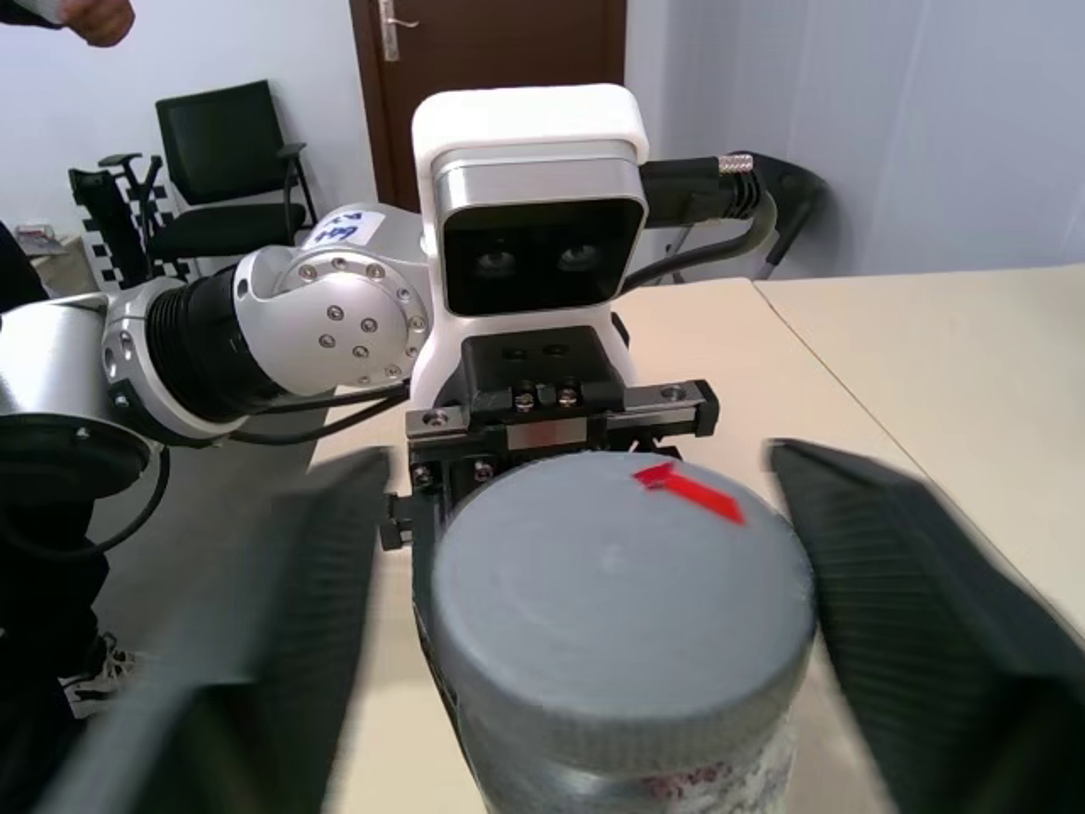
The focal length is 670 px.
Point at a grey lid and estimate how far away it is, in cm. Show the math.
Location: (628, 628)
Endpoints: (436, 612), (812, 612)
Size in pixels = 812 - 436 = 376 px
Actual size ≈ 4.3 cm
Distance from the camera = focal length × actual size / size in pixels = 670 × 4.3 / 376 = 7.7 cm
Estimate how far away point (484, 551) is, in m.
0.083
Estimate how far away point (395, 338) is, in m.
0.241
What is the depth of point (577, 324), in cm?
17.9
